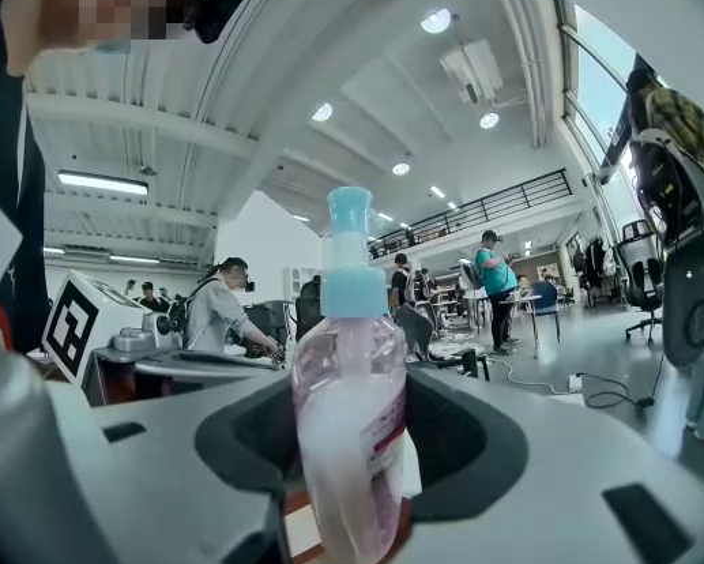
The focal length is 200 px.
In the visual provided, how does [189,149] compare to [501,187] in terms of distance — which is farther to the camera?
[501,187]

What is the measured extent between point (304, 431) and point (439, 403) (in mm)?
54

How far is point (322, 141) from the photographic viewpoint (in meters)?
4.84

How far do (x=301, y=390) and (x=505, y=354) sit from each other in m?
2.79

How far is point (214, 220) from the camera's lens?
291.1 centimetres

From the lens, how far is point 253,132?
1.59 meters

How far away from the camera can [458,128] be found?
432.1 cm

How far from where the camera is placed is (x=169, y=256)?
3.58 metres

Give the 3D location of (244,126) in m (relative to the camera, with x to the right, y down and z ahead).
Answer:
(-1.015, -1.426, 1.478)

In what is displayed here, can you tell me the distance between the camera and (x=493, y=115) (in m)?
3.23

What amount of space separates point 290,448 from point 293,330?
2.94 metres

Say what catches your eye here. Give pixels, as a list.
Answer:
- clear pink pump bottle (347,395)

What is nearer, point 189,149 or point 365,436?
point 365,436

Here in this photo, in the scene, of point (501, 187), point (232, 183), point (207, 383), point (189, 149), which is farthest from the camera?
point (501, 187)

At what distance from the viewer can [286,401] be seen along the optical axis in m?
0.07

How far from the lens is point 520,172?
402.3cm

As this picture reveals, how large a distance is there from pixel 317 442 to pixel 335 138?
6096 millimetres

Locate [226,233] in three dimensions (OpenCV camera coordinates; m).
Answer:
(-1.986, -0.741, 2.910)
